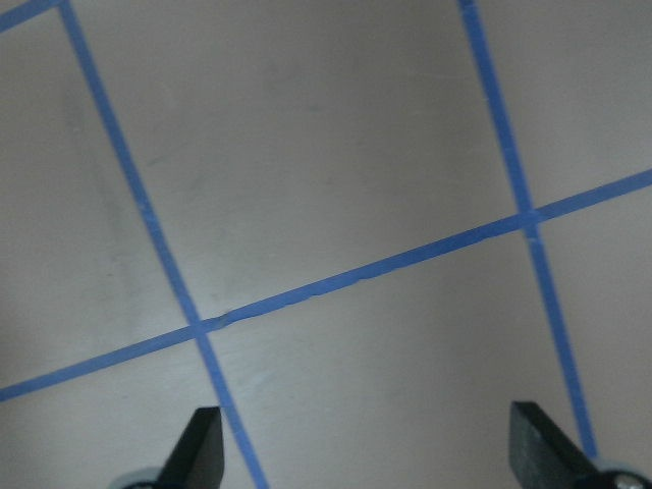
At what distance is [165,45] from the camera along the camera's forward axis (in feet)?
1.005

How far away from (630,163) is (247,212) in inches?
9.89

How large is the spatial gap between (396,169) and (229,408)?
0.213 meters

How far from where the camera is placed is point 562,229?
1.025 ft

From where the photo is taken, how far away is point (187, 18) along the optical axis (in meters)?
0.302

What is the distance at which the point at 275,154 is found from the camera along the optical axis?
0.315m

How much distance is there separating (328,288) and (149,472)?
0.206 m

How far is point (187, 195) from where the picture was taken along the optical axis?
0.324 m

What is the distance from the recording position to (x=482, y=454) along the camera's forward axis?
34.8 cm

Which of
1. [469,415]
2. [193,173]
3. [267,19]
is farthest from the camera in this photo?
[469,415]

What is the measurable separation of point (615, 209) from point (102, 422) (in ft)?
1.306

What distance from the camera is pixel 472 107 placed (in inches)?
11.87

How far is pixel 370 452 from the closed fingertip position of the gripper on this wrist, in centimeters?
21.7

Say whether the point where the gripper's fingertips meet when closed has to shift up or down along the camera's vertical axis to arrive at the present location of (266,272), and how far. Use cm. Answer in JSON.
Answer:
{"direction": "up", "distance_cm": 3.8}

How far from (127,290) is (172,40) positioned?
6.87 inches

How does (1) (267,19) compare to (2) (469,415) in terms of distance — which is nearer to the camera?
(1) (267,19)

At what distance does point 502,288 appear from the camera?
1.058ft

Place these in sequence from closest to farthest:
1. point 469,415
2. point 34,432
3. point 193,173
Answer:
point 193,173, point 469,415, point 34,432

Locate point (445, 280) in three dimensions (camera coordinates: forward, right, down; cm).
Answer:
(32.4, 8.0, 2.5)

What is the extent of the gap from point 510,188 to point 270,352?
20.1 cm

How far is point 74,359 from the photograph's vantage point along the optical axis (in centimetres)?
35.4

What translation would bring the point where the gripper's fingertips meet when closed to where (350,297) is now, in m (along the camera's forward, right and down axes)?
(0.171, 0.004, -0.020)

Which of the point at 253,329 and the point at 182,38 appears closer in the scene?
the point at 182,38

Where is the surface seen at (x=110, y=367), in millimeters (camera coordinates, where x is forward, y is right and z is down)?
(354, -162, 92)

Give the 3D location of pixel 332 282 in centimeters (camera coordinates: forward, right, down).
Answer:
(33.0, 0.3, 2.7)

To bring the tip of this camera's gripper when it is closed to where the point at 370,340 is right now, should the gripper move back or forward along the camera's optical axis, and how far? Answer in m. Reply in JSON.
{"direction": "forward", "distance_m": 0.176}
